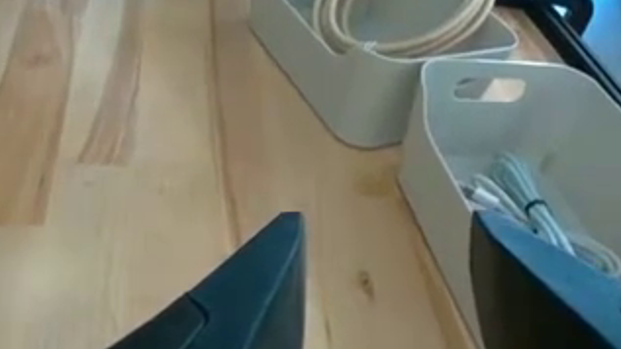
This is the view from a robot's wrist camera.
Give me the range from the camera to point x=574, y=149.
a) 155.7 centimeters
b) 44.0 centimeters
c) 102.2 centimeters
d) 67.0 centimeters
b
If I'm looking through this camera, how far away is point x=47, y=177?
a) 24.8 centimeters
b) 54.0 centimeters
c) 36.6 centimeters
c
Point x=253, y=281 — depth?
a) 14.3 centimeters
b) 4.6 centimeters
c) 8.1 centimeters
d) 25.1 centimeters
c
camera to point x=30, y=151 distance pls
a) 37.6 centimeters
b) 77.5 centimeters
a
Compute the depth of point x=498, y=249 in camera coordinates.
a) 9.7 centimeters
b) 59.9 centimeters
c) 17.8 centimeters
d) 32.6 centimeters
a
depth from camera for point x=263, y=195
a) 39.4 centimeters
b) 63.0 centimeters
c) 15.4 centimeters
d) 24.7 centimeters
a
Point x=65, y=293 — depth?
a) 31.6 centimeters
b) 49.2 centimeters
a
